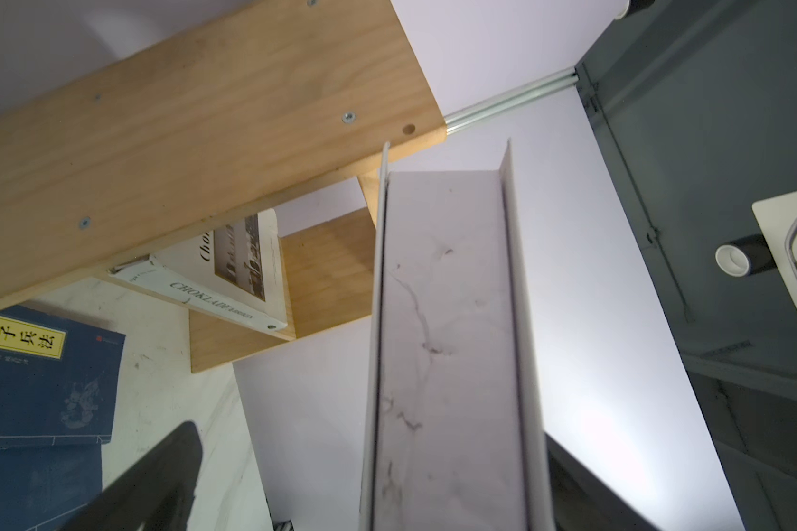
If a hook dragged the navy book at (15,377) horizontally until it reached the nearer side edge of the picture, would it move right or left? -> Left
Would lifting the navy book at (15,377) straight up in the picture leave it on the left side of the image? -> Yes
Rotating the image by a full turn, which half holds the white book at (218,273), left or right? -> Left
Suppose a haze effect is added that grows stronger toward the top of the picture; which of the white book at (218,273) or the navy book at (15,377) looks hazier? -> The white book
